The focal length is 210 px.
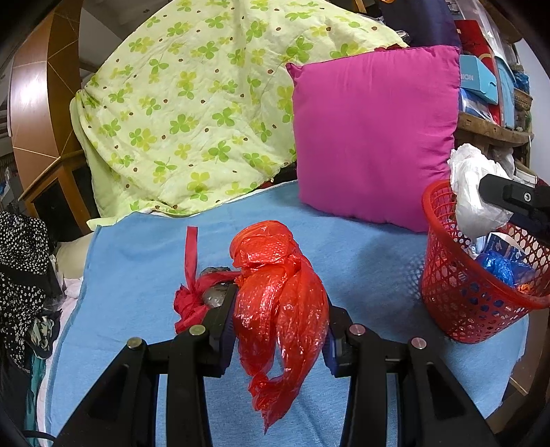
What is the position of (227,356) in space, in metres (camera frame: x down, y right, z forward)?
(0.053, -0.019, 0.071)

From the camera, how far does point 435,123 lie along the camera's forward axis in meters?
0.243

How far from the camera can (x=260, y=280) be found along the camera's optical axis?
0.098 m

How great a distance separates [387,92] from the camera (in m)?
0.278

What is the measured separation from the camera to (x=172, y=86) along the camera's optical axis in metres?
0.758

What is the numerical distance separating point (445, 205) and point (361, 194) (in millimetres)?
168

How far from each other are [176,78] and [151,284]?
3.002 feet

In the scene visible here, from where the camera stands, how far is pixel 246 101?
2.698ft

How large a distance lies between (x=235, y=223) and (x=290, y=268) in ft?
1.557

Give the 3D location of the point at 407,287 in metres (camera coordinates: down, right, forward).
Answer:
(0.095, 0.202, 0.266)

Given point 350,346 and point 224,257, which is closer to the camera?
point 350,346

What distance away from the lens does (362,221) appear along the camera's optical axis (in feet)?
1.409

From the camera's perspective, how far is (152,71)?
27.39 inches

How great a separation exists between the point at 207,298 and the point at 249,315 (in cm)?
20.2

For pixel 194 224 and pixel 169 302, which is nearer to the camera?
pixel 169 302

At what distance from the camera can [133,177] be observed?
2.391 feet

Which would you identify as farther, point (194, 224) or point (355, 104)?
point (194, 224)

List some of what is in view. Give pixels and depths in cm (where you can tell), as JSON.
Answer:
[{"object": "white bag", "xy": [472, 192]}, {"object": "blue bed sheet", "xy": [143, 261], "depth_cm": 48.3}, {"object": "basket", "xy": [458, 296]}, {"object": "red strip", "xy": [190, 254], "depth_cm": 30.2}, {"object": "magenta pillow", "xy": [375, 133], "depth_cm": 31.7}, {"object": "crumpled red plastic bag", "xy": [278, 299], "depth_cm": 9.0}]
